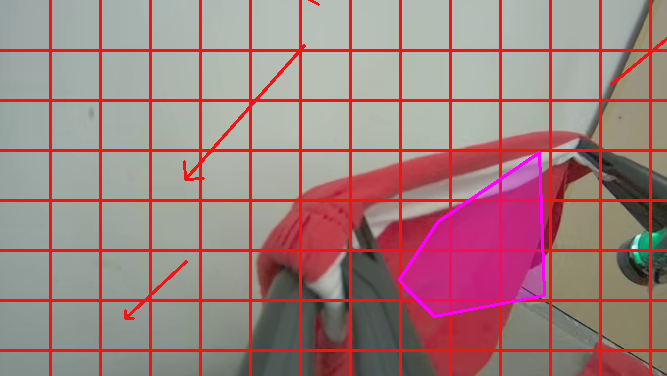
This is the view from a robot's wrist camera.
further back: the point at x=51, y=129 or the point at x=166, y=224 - the point at x=166, y=224
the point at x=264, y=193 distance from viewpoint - 14.8in
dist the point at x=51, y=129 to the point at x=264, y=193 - 7.6in
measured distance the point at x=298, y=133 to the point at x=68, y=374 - 12.7in
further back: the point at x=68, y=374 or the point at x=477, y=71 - the point at x=477, y=71
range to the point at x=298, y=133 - 14.6in
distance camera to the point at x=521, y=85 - 22.4in
